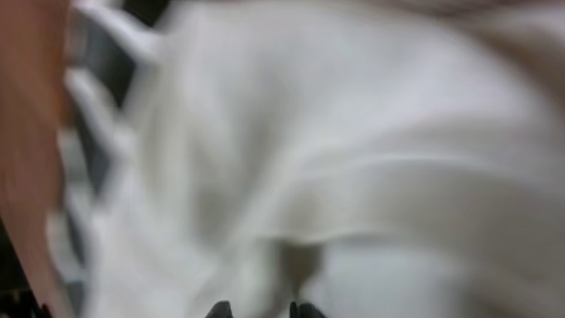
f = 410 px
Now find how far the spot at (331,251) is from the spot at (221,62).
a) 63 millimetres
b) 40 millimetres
a
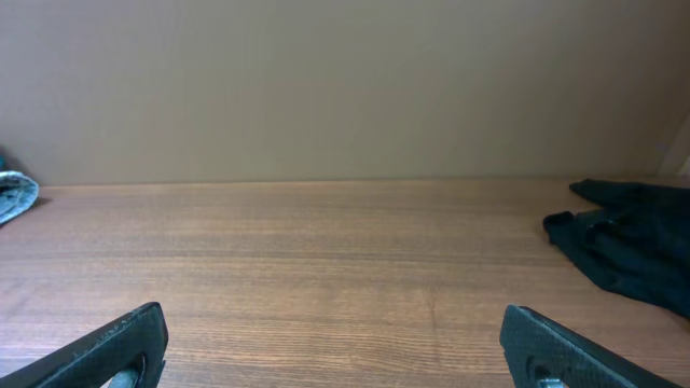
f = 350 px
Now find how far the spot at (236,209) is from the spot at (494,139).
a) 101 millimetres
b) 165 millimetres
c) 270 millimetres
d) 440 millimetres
d
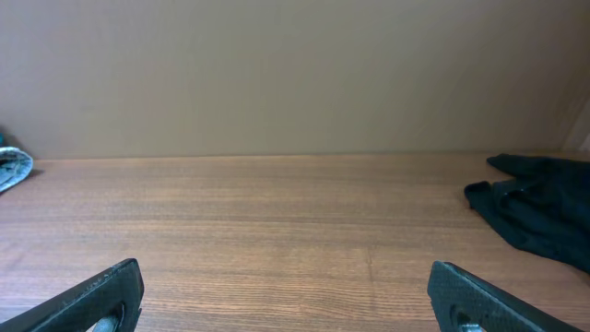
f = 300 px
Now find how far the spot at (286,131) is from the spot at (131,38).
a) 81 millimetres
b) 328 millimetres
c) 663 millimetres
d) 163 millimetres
b
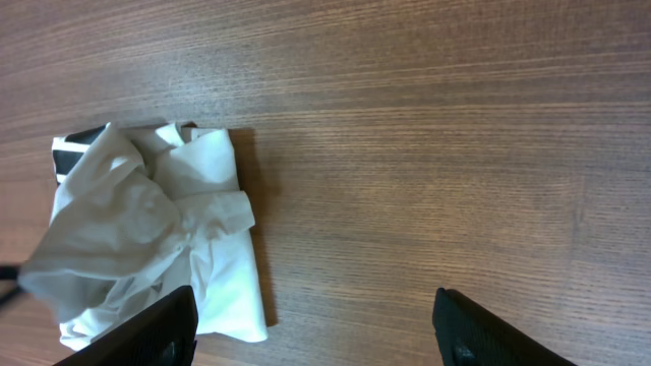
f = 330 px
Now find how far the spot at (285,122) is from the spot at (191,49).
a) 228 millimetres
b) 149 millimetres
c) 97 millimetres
c
